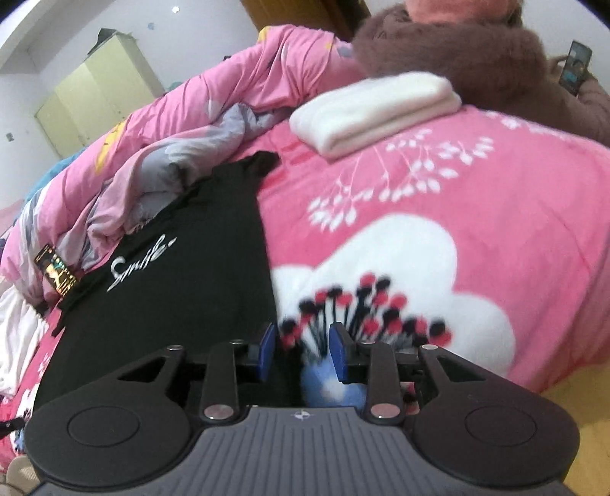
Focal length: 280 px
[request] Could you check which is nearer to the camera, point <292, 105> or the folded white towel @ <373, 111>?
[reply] the folded white towel @ <373, 111>
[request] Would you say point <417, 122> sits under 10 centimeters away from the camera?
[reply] no
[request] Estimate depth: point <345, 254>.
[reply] 20.3 centimeters
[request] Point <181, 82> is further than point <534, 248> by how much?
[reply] 182.0 centimeters
